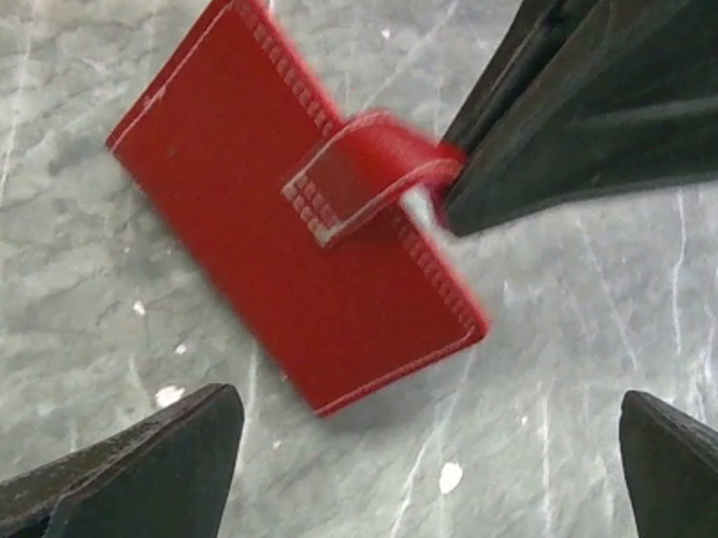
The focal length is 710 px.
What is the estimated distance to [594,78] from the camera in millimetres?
138

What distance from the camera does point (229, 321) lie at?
238 millimetres

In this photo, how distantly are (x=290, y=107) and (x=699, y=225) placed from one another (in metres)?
0.276

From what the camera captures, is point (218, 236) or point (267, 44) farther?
point (218, 236)

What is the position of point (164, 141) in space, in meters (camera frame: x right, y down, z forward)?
(-0.053, -0.035, 0.206)

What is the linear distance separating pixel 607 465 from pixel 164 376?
0.624ft

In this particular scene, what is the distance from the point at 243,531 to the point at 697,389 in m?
0.235

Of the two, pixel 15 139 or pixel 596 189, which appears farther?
pixel 15 139

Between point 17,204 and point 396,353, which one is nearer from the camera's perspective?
point 396,353

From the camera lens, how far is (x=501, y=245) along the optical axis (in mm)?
299

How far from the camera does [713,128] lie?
15.7 centimetres

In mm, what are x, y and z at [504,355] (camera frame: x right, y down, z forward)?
(60, 36, 285)

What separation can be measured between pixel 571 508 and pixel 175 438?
0.211 metres

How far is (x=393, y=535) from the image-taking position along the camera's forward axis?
243 mm

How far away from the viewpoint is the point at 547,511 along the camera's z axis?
0.899 ft

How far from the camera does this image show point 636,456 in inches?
5.16

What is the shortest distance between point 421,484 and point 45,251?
0.146 metres

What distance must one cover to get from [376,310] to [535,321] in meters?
0.128

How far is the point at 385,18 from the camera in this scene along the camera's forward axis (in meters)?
0.303

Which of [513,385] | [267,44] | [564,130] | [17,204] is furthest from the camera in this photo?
[513,385]

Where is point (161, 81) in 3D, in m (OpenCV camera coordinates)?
(-0.052, -0.049, 0.198)

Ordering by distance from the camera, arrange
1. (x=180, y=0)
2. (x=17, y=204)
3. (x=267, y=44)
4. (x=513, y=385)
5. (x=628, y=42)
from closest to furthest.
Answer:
(x=628, y=42), (x=267, y=44), (x=17, y=204), (x=180, y=0), (x=513, y=385)

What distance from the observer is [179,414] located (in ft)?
0.415
